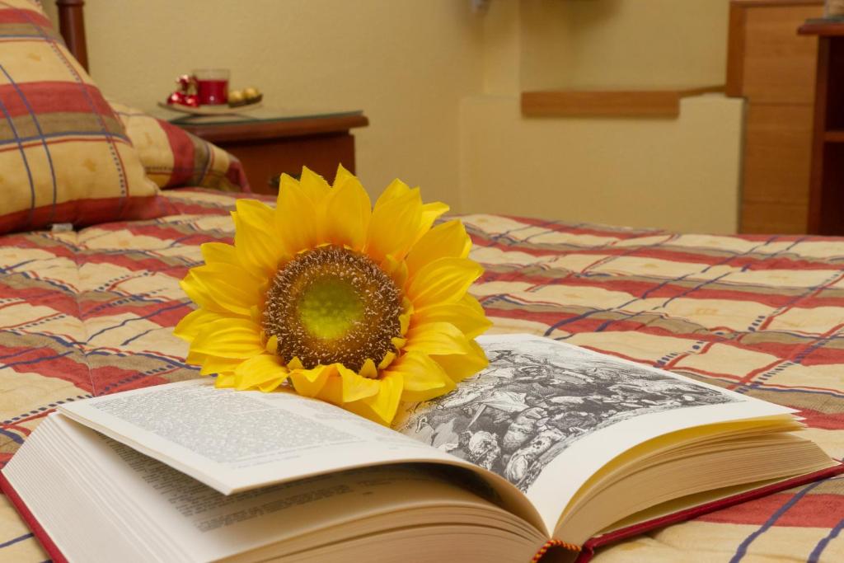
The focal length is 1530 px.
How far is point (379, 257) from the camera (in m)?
0.638
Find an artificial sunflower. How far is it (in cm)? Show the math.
Position in the image: (337, 297)
Edge pixels: (185, 290), (479, 303)
Apparent span = sqrt((479 - 185)^2 + (303 - 290)^2) = 294 px
True span: about 12.1 cm
Distance = focal length * true span / apparent span = 1530 * 12.1 / 294 = 63.0 cm
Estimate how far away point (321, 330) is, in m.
0.619
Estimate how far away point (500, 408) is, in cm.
59.6
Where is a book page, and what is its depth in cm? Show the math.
Position in the image: (257, 436)
Edge pixels: (58, 410), (534, 511)
Apparent span = sqrt((534 - 58)^2 + (511 - 410)^2) = 487 px
True span: about 17.8 cm
Distance = focal length * true span / apparent span = 1530 * 17.8 / 487 = 55.9 cm
